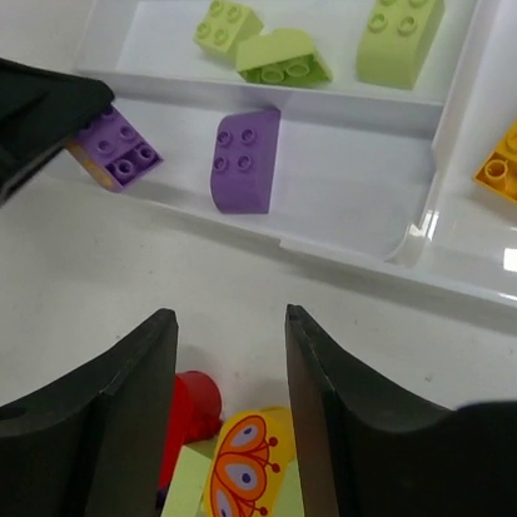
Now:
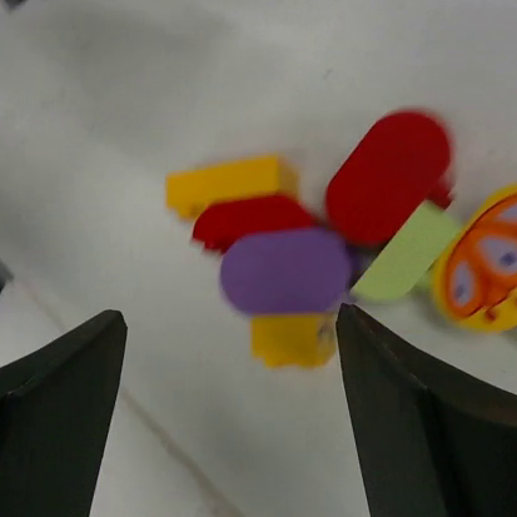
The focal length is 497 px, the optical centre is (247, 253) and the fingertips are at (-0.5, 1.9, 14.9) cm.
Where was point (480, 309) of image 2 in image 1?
out of view
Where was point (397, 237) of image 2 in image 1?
[174, 479]
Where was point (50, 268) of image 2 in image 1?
out of view
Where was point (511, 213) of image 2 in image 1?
[238, 440]
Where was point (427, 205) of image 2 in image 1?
[188, 448]
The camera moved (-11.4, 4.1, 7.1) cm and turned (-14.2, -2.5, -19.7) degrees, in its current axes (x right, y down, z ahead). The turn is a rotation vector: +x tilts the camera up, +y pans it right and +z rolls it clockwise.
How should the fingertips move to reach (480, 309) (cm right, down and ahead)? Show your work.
Match in image 1: out of view, so can't triangulate
Estimated depth ≈ 18.7 cm
Right of the camera = (x − centre x) × depth ÷ focal length = (480 − 247) × 18.7 ÷ 497 = 8.8 cm
Down from the camera = (y − centre y) × depth ÷ focal length = (309 − 253) × 18.7 ÷ 497 = 2.1 cm
Offset = (right, down, depth) − fingertips = (8.8, 2.1, 18.7) − (-0.5, 1.9, 14.9) = (9.3, 0.2, 3.8) cm
Between the fingers? no
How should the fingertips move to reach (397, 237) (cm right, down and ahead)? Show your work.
Match in image 1: (174, 479)
Lens distortion: small
Corrected for the turn = (174, 479) rotated by (14.2, 2.5, 19.7) degrees = (154, 314)
Shift in x = 154 − 397 = -243 px
Pixels from centre = 154 − 247 = -93 px
Depth = (focal length × move right − pixels from centre × move ahead) ÷ shift = (497 × (-11.4) − (-93) × 7.1) ÷ (-243) = (-5665.8 − (-660.3)) ÷ (-243) = -5005.5 ÷ (-243) = 20.6 cm
Right of the camera = (x − centre x) × depth ÷ focal length = (397 − 247) × 20.6 ÷ 497 = 6.2 cm
Down from the camera = (y − centre y) × depth ÷ focal length = (237 − 253) × 20.6 ÷ 497 = -0.7 cm
Offset = (right, down, depth) − fingertips = (6.2, -0.7, 20.6) − (-0.5, 1.9, 14.9) = (6.7, -2.6, 5.7) cm
Between the fingers? no
